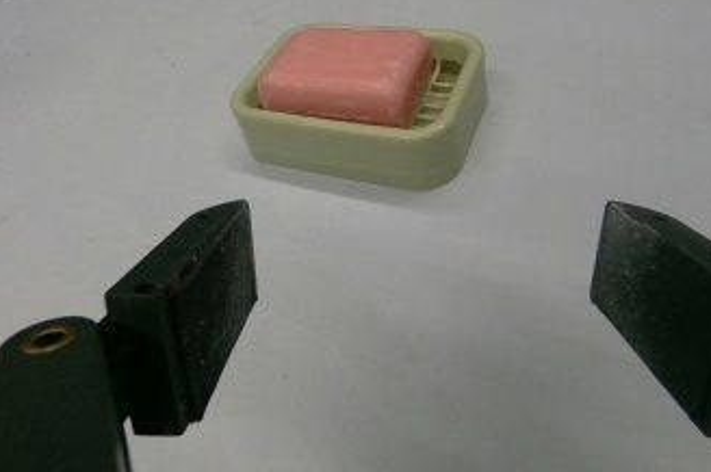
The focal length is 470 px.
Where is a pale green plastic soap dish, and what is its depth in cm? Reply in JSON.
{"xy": [406, 159], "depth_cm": 21.4}
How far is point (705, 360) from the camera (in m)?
0.07
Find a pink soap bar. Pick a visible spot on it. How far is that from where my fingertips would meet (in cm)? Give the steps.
Where the fingertips would meet: pixel (422, 239), depth ≈ 11.2 cm
Pink soap bar: pixel (350, 74), depth ≈ 22.0 cm
Forward = object depth - fingertip depth = 22.0 - 11.2 = 10.8 cm
Right of the fingertips ≈ -2.5 cm
Down from the fingertips ≈ -7.1 cm
Distance = √(forward² + right² + down²) = √(10.8² + (-2.5)² + (-7.1)²) = 13.2 cm
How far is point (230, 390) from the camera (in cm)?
18.2
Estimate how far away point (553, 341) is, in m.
0.17
